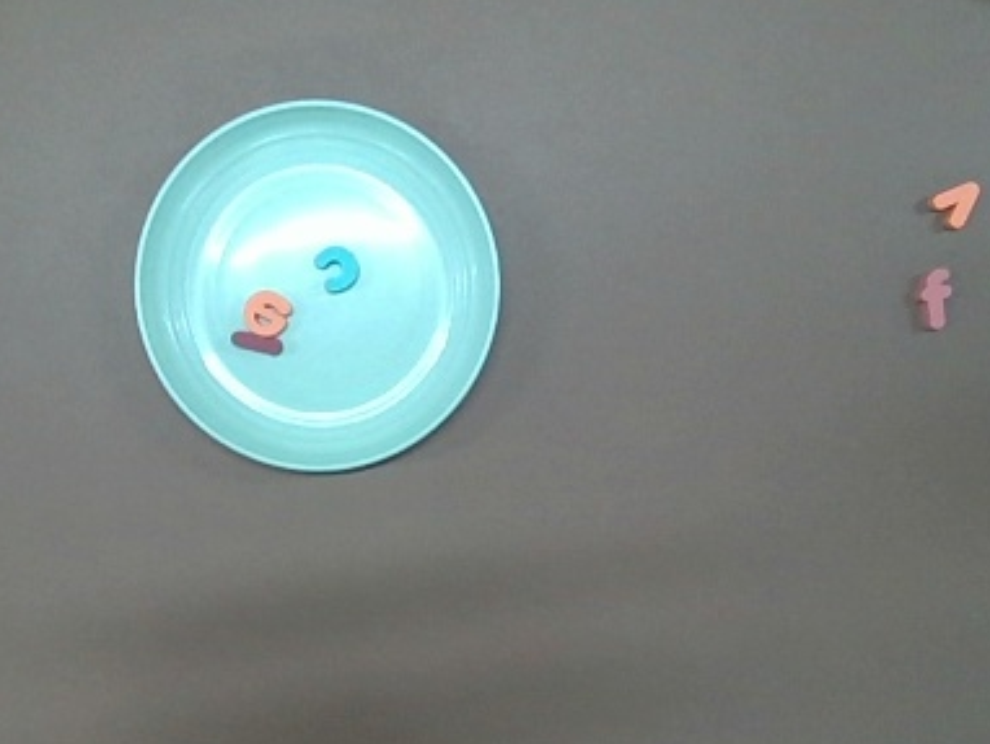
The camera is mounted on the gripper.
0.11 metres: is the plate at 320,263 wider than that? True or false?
true
